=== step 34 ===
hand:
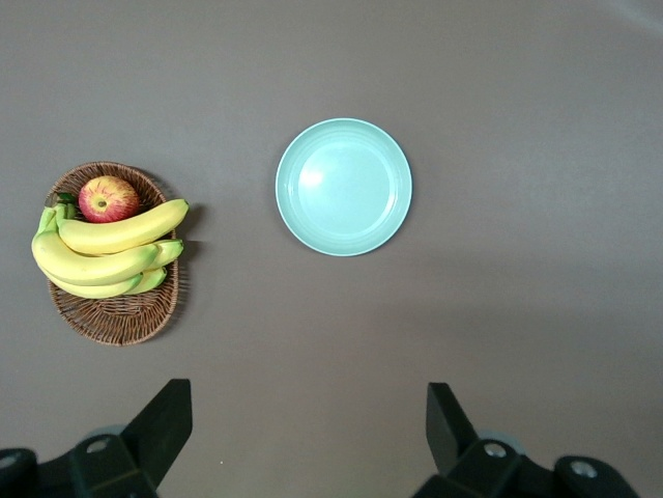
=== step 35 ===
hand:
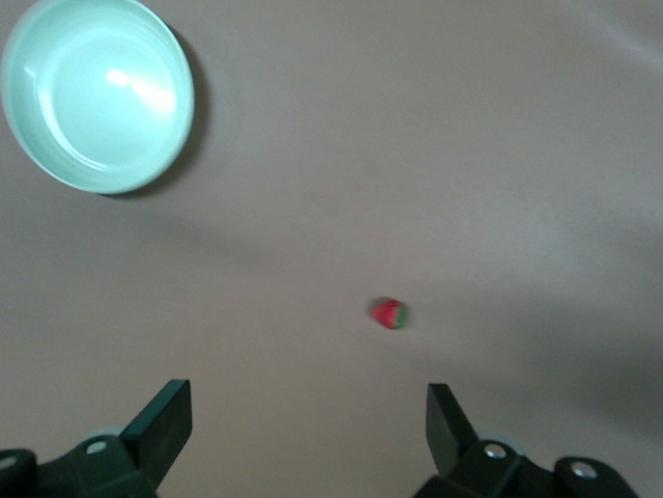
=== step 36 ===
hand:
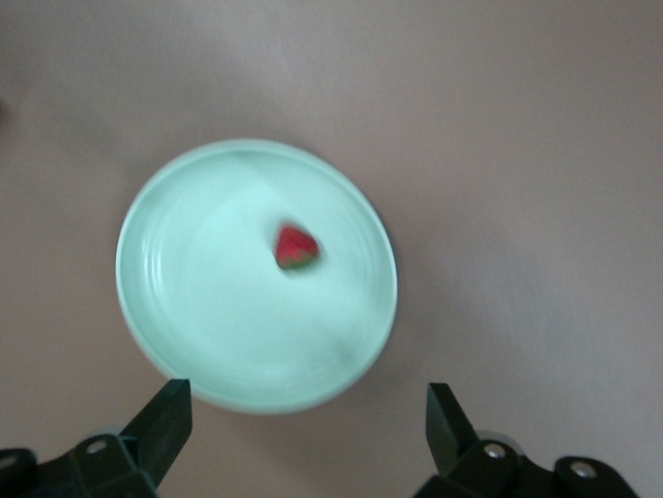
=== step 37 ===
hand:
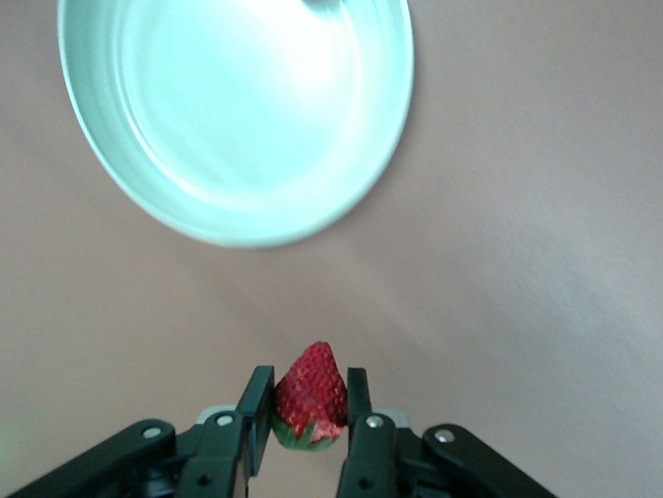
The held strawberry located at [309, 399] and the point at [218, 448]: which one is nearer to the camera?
The point at [218, 448].
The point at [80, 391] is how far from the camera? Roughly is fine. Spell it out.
Thirty-four centimetres.
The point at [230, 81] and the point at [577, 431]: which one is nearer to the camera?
The point at [230, 81].
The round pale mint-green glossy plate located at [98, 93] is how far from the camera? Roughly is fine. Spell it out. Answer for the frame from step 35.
Forty-two centimetres.
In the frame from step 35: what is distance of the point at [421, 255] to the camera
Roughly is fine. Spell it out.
Forty-three centimetres.
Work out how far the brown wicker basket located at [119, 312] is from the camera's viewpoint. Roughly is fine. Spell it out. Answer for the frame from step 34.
Sixty-three centimetres.
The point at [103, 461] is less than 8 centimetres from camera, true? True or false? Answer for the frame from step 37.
False.
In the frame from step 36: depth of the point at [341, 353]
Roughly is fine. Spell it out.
Thirty centimetres.
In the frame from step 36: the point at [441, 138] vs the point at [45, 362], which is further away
The point at [45, 362].
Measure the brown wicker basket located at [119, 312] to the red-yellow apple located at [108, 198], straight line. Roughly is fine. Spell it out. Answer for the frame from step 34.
Nineteen centimetres.
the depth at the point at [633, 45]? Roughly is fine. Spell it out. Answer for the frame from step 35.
Forty centimetres.
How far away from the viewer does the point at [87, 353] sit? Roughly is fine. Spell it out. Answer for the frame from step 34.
Sixty-five centimetres.
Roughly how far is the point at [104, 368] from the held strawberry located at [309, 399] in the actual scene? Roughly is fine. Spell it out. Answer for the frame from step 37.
Twenty-six centimetres.
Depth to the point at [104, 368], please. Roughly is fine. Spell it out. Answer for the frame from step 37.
Thirty-three centimetres.
